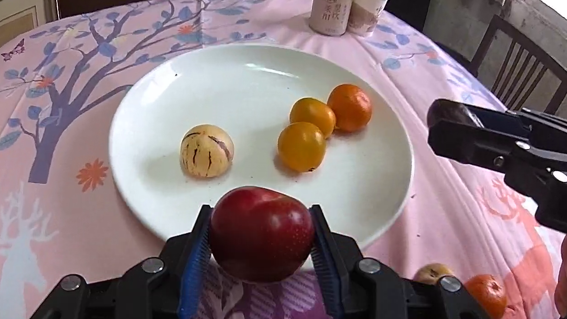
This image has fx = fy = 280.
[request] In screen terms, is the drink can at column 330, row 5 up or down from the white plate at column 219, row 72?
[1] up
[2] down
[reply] 1
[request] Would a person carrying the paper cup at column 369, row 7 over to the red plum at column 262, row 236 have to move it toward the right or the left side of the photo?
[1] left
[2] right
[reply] 1
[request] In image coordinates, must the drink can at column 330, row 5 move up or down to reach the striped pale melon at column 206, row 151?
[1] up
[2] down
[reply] 2
